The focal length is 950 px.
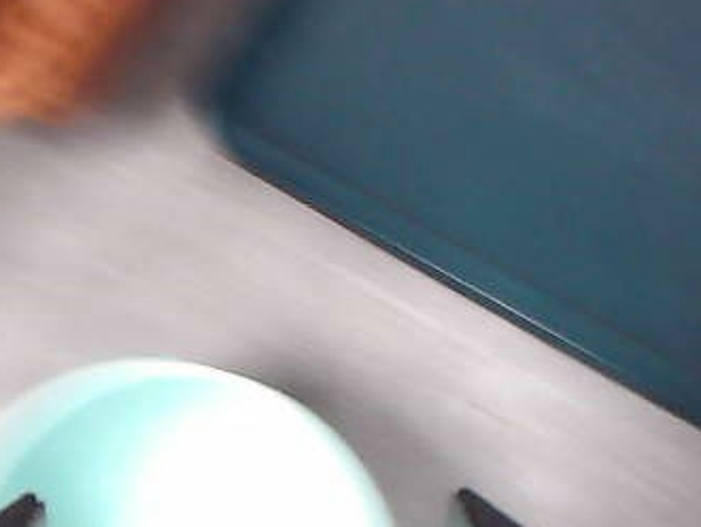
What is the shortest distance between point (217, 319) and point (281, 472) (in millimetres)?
55

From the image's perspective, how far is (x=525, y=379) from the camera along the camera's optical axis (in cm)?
28.9

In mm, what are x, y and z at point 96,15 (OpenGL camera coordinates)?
(-84, 83, -314)

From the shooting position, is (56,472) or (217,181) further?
(217,181)

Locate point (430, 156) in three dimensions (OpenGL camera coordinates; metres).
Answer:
(0.026, 0.035, -0.317)

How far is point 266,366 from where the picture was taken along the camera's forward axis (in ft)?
0.989

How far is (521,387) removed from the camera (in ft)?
0.947

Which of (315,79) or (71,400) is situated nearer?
(71,400)

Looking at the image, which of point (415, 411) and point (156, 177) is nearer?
point (415, 411)

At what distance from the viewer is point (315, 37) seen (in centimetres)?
34.1

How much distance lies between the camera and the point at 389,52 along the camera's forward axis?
334 millimetres

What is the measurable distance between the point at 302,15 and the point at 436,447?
16.0cm

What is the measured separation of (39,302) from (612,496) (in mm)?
192

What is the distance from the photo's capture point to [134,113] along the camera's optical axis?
342 millimetres

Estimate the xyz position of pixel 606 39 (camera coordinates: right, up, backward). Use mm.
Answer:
(81, 72, -323)

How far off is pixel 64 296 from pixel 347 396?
0.104 metres

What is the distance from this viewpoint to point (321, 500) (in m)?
0.284

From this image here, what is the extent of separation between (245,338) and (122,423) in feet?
0.156

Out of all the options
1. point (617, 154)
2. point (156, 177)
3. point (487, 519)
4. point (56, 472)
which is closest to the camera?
point (487, 519)

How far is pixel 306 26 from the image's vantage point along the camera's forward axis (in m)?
0.343

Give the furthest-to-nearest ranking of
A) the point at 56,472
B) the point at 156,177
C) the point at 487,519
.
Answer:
the point at 156,177
the point at 56,472
the point at 487,519

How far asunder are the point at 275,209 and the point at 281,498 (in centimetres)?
9.6

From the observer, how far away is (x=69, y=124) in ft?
1.130
